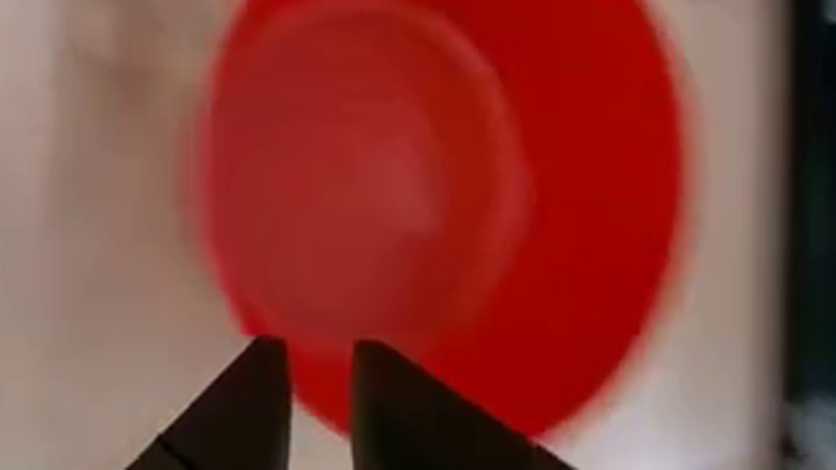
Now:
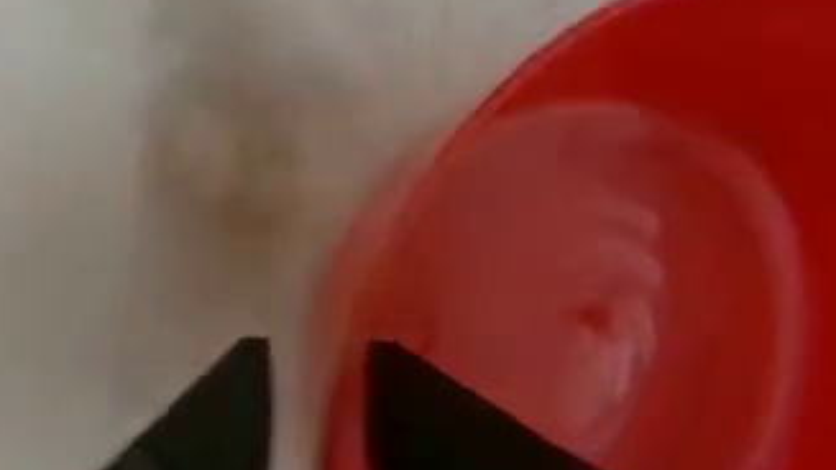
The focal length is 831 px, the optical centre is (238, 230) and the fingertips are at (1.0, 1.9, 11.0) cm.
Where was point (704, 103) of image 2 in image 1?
out of view
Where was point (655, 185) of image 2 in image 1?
[393, 48]
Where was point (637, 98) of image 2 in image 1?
out of view
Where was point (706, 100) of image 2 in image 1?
out of view
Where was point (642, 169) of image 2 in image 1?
[384, 37]
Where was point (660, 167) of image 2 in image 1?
[395, 35]
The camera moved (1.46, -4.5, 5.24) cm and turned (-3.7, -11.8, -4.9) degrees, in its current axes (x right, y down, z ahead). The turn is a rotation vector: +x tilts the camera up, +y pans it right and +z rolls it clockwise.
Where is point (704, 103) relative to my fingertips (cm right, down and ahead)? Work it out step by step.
Same point in image 1: out of view, so can't triangulate
Depth by eye ≈ 12.6 cm
Right of the camera = (x - centre x) · depth / focal length = (704 - 238) · 12.6 / 831 = 7.1 cm
Down from the camera = (y - centre y) · depth / focal length = (103 - 230) · 12.6 / 831 = -1.9 cm
Offset = (right, down, depth) - fingertips = (7.1, -1.9, 12.6) - (1.0, 1.9, 11.0) = (6.1, -3.8, 1.6) cm
Between the fingers? no
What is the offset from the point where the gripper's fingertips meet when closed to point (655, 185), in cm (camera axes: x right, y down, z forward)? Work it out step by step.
Same point in image 1: (393, 48)
Lens distortion: small
Corrected for the turn = (393, 48) rotated by (3.7, 11.8, 4.9) degrees = (603, 0)
Shift in y = 0 - 185 = -185 px
Pixels from centre = 0 - 230 = -230 px
Depth = (focal length · move down - pixels from centre · move ahead) / shift = (831 · (-4.5) - (-230) · 5.24) / (-185) = (-3739.5 - (-1205.2)) / (-185) = -2534.3 / (-185) = 13.7 cm
Right of the camera = (x - centre x) · depth / focal length = (655 - 238) · 13.7 / 831 = 6.9 cm
Down from the camera = (y - centre y) · depth / focal length = (185 - 230) · 13.7 / 831 = -0.7 cm
Offset = (right, down, depth) - fingertips = (6.9, -0.7, 13.7) - (1.0, 1.9, 11.0) = (5.9, -2.6, 2.7) cm
Between the fingers? no
